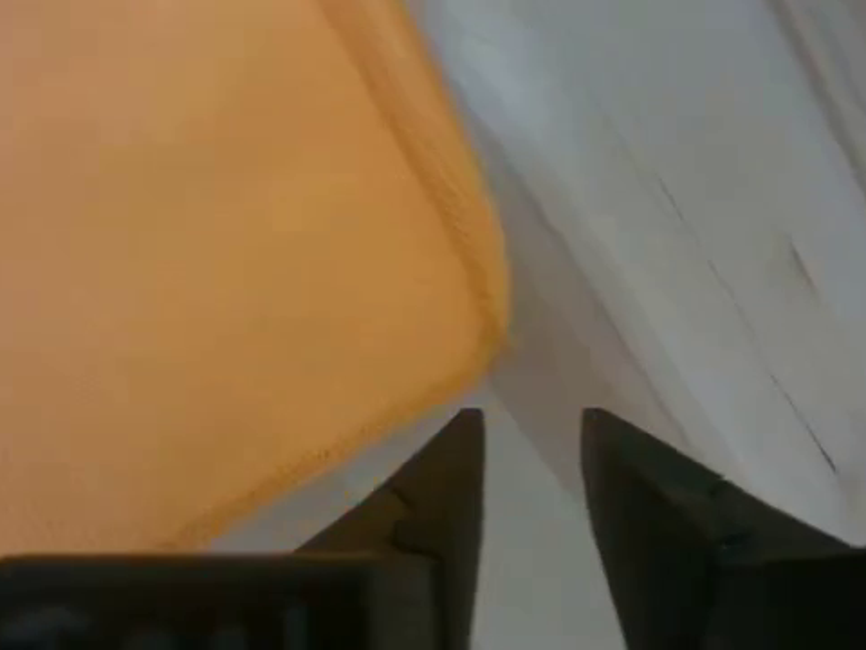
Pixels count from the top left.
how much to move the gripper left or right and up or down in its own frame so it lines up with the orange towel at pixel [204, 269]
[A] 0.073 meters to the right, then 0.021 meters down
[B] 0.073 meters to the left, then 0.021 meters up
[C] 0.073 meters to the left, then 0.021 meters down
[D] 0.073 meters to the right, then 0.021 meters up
B
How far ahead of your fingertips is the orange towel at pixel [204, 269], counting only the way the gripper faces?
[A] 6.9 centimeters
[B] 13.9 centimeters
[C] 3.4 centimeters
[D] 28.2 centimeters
C
